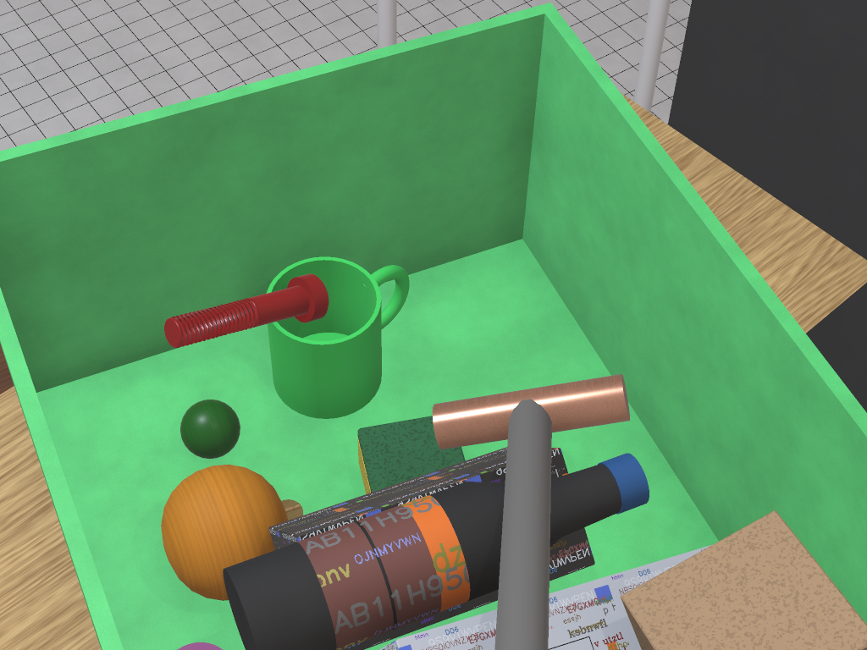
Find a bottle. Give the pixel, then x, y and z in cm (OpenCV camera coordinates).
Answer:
[405, 560], at (-1.4, 12.0, 75.7)

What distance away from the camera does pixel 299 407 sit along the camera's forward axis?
1.024 meters

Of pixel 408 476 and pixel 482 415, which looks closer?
pixel 482 415

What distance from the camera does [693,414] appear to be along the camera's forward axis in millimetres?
947

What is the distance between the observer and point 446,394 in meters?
1.042

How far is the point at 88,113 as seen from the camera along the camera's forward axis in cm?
225.8

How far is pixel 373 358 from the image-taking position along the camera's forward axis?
39.63 inches

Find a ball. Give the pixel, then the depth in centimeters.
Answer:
[210,428], 97.5 centimeters

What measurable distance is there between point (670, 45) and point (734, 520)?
157.2 cm

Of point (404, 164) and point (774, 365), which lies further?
point (404, 164)

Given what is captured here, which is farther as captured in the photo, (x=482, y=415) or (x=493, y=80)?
(x=493, y=80)

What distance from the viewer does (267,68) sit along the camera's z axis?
91.82 inches

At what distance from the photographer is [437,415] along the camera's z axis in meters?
0.850

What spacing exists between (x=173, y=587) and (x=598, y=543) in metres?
0.275

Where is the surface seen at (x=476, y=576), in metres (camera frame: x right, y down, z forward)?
(0.022, 0.131, 0.770)

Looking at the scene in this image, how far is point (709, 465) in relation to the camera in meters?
0.949

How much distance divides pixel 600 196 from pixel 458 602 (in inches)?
12.60

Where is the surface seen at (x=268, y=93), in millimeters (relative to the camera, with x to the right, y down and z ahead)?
(-102, -144, 922)

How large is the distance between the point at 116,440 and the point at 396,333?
0.213 metres
